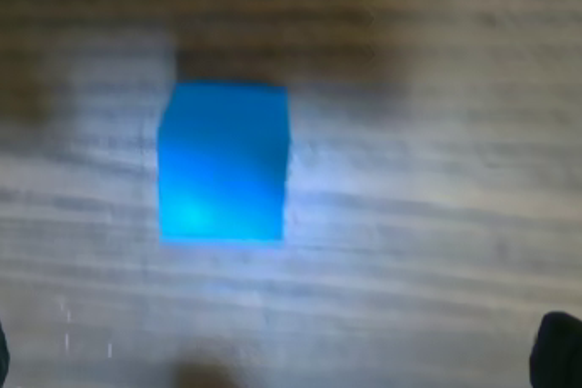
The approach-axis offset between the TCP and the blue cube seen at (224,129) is 2.7 cm.
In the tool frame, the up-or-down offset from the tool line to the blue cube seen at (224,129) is 2.8 cm up.
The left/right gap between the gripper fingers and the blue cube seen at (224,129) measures 0.9 cm left.
